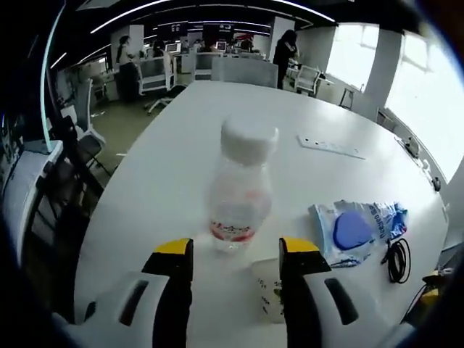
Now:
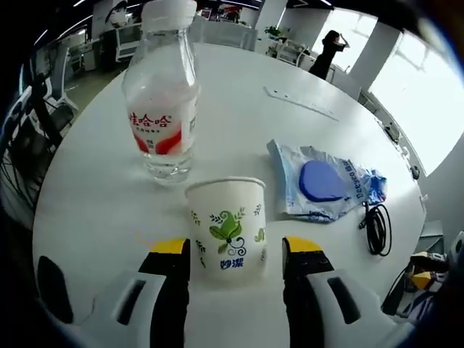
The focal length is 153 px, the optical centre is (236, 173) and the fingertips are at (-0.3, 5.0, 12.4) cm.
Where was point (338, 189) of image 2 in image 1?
[365, 234]
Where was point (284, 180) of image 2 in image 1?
[322, 238]
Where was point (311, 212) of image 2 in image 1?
[342, 260]
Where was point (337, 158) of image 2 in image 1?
[364, 204]
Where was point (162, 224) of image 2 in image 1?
[224, 284]
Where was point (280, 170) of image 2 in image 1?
[319, 229]
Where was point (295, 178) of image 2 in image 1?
[330, 234]
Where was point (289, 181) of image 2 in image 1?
[326, 238]
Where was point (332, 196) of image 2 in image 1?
[359, 242]
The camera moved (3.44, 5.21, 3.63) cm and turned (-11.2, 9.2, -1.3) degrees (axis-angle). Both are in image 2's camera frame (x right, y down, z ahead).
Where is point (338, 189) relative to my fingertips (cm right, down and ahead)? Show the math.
Same point in image 1: (365, 234)
Lens distortion: too large to triangulate
Depth by eye ~ 22.0 cm
Right of the camera ~ 17.6 cm
Down from the camera ~ 2.8 cm
Offset = (right, down, depth) - fingertips = (17.6, 2.8, 22.0) - (-0.3, 5.0, 12.4) = (17.9, -2.2, 9.6) cm
Is that point where the fingertips would close? no
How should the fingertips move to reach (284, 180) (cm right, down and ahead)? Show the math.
Same point in image 1: (322, 238)
Lens distortion: too large to triangulate
Depth by eye ~ 18.0 cm
Right of the camera ~ 5.8 cm
Down from the camera ~ 0.9 cm
Offset = (right, down, depth) - fingertips = (5.8, 0.9, 18.0) - (-0.3, 5.0, 12.4) = (6.1, -4.1, 5.6) cm
Is that point where the fingertips would close? no
